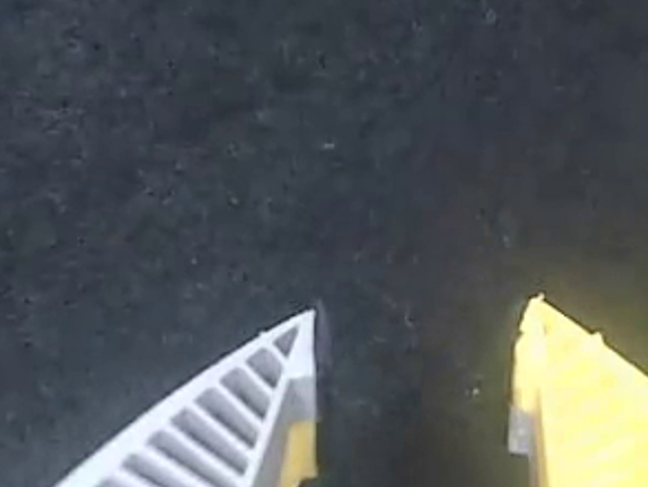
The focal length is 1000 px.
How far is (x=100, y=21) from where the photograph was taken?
0.615 feet

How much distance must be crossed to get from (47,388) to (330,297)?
48 millimetres

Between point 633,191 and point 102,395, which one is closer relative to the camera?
point 102,395

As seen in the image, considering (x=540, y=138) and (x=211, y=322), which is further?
(x=540, y=138)

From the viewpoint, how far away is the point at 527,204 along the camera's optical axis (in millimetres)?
194

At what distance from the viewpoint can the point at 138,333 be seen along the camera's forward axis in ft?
0.564

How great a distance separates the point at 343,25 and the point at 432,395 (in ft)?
0.243

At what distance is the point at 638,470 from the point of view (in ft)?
0.342

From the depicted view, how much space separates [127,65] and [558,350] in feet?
0.323

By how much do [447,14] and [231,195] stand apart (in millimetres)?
61

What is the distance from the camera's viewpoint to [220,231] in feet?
0.590

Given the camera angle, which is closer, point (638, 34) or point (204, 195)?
point (204, 195)

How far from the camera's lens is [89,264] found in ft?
0.571

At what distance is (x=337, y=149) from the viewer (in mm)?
190

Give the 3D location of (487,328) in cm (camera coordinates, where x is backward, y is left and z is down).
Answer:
(-18.4, -3.0, 1.6)

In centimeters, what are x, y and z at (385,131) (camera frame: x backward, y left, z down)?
(-19.3, -1.2, -2.1)

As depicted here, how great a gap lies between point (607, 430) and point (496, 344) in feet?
0.236

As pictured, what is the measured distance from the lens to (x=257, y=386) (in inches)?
4.52

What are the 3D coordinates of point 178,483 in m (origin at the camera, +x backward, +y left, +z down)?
(-0.099, 0.014, 0.023)

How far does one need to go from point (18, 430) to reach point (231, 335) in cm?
3.6

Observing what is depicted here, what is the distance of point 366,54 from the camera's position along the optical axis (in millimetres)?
197
